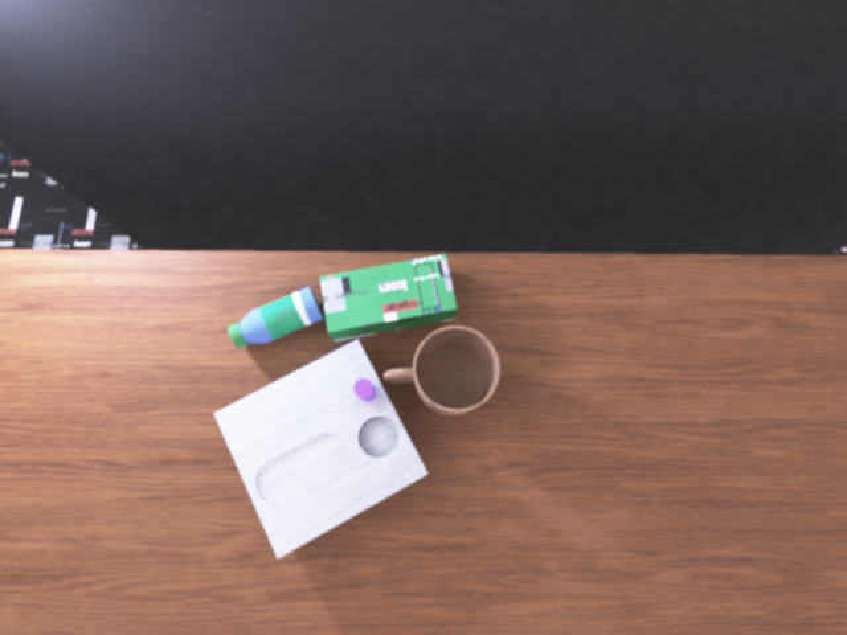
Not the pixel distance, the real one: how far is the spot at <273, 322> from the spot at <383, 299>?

~135 mm.

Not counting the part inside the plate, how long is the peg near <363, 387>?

~48 mm.

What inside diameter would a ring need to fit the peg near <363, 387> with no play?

~20 mm.

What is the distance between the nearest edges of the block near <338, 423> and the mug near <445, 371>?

~5 mm.

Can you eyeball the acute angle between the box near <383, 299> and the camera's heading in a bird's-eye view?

~78 degrees.

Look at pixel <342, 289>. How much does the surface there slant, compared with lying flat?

~0 degrees.

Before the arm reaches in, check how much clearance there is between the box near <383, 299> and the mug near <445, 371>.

~26 mm.

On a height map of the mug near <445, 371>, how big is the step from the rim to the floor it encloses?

~80 mm.

